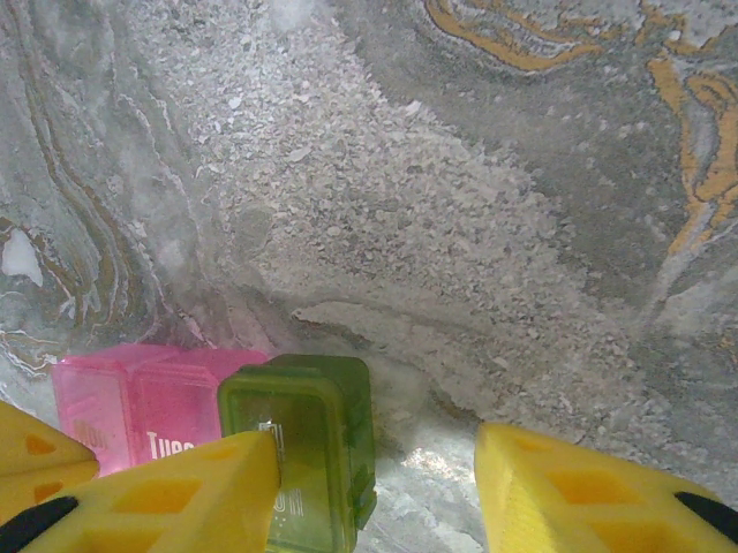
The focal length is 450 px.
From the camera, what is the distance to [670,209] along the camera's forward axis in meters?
0.082

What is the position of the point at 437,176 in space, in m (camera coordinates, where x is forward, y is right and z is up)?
(0.097, 0.014, 0.022)

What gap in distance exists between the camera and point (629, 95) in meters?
0.082

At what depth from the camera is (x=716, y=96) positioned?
0.077 meters

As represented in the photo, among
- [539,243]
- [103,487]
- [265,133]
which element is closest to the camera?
[103,487]

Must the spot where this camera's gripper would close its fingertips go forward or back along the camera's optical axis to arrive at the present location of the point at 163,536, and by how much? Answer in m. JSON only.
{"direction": "back", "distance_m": 0.038}

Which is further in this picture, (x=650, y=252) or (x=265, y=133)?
(x=265, y=133)

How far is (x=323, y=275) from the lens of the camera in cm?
11.1

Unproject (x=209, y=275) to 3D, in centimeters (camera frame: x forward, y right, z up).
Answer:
(12.4, -4.4, 0.0)

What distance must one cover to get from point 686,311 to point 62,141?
6.75 inches

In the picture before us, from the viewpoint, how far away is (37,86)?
0.140m

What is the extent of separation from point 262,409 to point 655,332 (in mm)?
79

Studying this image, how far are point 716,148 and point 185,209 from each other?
0.121 m

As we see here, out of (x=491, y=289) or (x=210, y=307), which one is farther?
(x=210, y=307)

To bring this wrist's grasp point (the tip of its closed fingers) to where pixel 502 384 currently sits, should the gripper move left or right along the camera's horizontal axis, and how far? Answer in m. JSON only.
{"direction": "right", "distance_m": 0.028}

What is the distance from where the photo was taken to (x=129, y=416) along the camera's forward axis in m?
0.110

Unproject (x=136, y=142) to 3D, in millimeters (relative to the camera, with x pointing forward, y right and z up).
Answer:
(128, -67, 39)

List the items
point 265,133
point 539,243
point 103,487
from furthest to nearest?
point 265,133 → point 539,243 → point 103,487

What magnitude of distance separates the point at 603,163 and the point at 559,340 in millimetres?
36

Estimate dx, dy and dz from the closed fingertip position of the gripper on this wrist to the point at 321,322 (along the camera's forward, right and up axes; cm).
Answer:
(1.9, -1.3, 2.4)

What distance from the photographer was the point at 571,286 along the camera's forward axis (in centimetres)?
9.0

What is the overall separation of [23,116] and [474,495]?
0.575 feet

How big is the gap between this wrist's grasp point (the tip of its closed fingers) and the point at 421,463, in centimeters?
2.0

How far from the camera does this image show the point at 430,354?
0.103 m

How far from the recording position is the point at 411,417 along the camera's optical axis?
10.7cm
